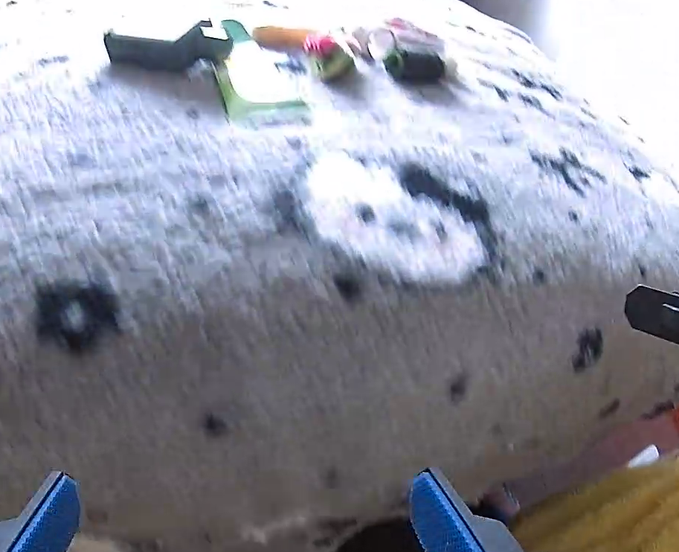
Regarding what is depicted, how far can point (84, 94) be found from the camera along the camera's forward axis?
0.211m

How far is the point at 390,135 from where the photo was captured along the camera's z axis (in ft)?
0.781

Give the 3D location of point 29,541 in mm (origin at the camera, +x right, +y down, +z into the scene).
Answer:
(-60, 52, 64)

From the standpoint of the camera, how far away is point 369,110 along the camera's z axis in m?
0.268

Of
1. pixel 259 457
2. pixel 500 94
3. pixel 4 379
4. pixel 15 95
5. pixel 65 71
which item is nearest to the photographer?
pixel 4 379

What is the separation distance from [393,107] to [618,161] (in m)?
0.270

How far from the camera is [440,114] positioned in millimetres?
298

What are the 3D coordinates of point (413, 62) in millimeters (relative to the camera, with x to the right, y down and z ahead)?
(62, -165, 325)

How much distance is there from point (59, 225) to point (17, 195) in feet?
0.093

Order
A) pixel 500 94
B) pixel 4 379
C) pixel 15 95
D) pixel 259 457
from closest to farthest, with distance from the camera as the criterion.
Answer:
pixel 4 379
pixel 259 457
pixel 15 95
pixel 500 94

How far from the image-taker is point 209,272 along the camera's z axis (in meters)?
0.147

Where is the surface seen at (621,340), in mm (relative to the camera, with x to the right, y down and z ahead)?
(177, 31, 243)

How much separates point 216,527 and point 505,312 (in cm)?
16.2

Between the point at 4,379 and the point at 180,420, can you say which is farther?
the point at 180,420

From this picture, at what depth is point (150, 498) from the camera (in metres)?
0.145

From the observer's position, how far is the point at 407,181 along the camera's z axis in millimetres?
205

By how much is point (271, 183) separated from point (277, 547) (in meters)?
0.201

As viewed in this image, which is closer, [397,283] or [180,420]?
[180,420]

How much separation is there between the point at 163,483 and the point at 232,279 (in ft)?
0.256

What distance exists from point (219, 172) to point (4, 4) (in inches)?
20.43

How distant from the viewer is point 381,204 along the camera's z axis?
0.621 feet

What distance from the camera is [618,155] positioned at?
409mm

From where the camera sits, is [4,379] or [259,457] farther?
[259,457]
